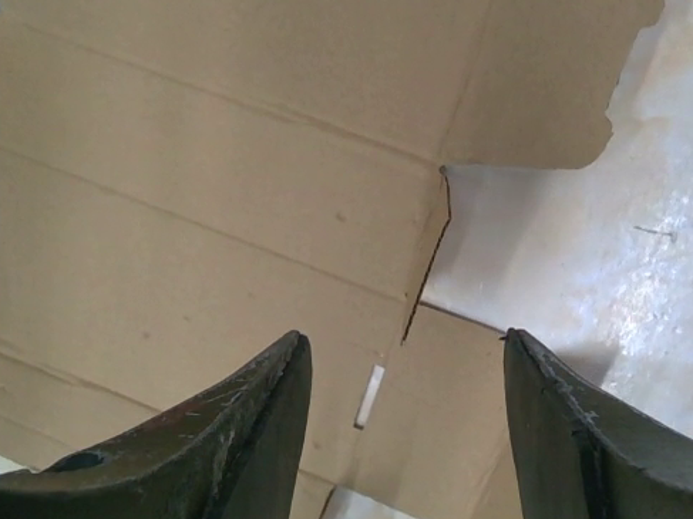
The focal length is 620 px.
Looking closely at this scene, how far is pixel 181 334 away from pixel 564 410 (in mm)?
195

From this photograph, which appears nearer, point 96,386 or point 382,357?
point 382,357

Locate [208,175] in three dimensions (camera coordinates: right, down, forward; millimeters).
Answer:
(-50, -31, 234)

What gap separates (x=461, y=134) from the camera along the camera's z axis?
20.2 centimetres

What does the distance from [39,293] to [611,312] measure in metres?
0.230

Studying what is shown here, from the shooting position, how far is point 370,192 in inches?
8.57

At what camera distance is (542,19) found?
18.5 centimetres

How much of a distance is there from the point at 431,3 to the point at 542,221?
0.080 meters

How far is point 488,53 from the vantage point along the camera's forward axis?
0.632 ft

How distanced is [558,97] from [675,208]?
2.07 inches

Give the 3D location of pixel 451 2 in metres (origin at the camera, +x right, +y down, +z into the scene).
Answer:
(0.034, -0.082, 0.192)

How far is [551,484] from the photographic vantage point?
0.318 ft

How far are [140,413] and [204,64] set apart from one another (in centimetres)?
15.0

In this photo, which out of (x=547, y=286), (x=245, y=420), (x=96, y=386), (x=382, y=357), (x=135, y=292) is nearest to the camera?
(x=245, y=420)

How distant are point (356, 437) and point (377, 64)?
143 millimetres

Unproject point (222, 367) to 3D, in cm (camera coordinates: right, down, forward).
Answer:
(-4.9, 4.4, 25.8)

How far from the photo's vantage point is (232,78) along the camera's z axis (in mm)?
221

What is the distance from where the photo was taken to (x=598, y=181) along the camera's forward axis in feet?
0.634

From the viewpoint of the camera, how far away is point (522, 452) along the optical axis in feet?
0.401

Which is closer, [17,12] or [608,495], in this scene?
[608,495]

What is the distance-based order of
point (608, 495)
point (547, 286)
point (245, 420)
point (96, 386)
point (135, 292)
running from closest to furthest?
1. point (608, 495)
2. point (245, 420)
3. point (547, 286)
4. point (135, 292)
5. point (96, 386)

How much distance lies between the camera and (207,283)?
24.8 cm

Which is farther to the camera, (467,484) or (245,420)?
(467,484)
